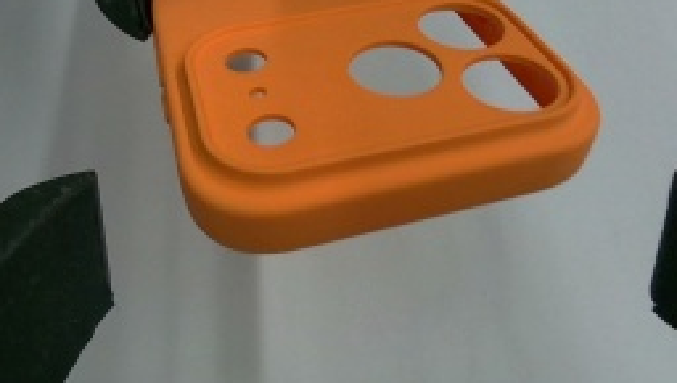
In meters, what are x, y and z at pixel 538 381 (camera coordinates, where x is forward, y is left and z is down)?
(0.235, -0.079, 0.075)

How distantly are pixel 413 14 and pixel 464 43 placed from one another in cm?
19.5

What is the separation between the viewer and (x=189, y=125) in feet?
0.32

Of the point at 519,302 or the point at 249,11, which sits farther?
the point at 519,302

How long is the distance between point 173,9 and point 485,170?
76 millimetres

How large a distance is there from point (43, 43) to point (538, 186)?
0.19m

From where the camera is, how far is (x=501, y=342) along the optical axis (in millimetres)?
235

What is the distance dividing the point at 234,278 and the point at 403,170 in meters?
0.12

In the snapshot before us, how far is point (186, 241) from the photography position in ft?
0.66

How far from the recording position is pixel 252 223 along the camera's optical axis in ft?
0.29

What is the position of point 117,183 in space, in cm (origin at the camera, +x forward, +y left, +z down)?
(19.9, 7.7, -0.3)

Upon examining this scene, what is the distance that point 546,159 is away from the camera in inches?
3.86

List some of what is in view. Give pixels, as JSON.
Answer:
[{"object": "case", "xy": [363, 88]}]

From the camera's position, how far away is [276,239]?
9.2cm

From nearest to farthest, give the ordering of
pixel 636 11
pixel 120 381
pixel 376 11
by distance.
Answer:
1. pixel 376 11
2. pixel 120 381
3. pixel 636 11

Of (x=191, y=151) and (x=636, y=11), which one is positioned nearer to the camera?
(x=191, y=151)

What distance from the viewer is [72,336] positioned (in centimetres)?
8.3

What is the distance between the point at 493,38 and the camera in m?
0.12
